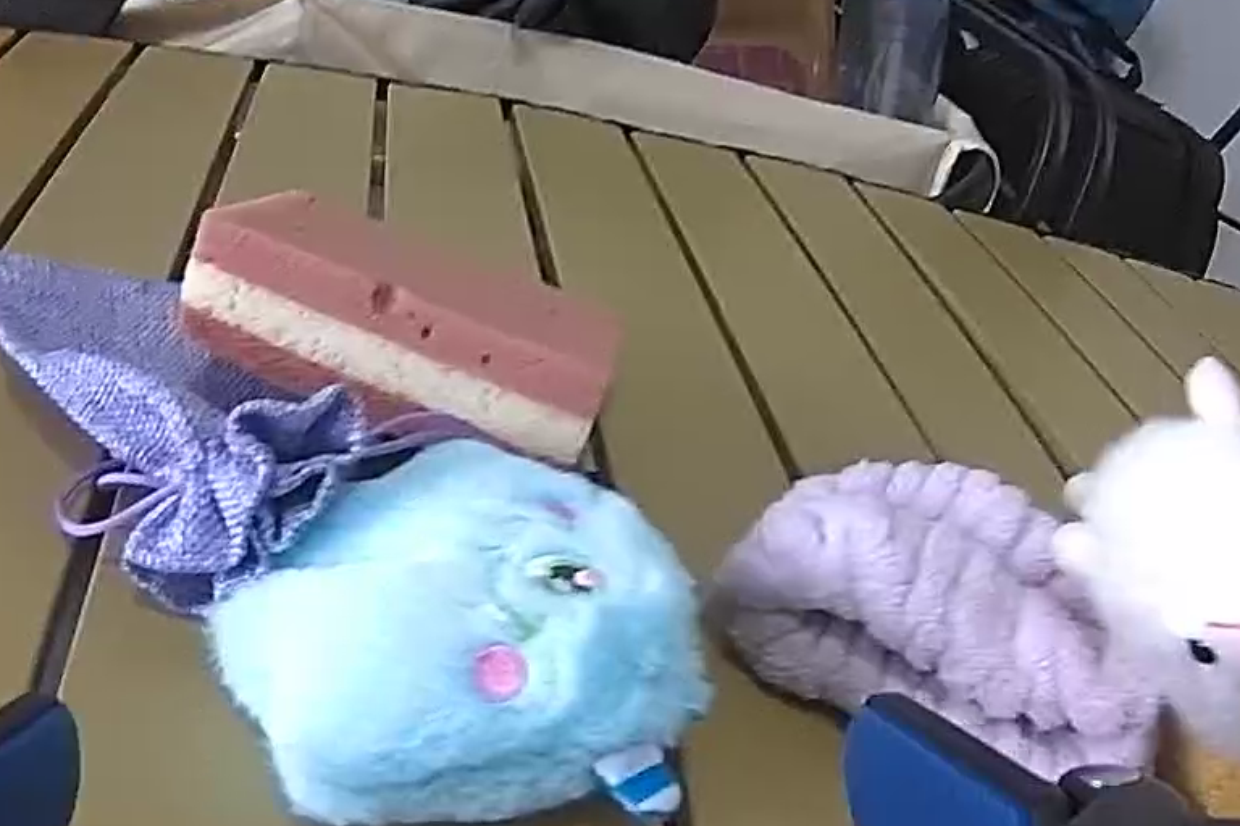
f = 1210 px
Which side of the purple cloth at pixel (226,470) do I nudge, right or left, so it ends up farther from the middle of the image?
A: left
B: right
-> B
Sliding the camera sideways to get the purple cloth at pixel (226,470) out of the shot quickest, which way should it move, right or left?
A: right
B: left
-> A
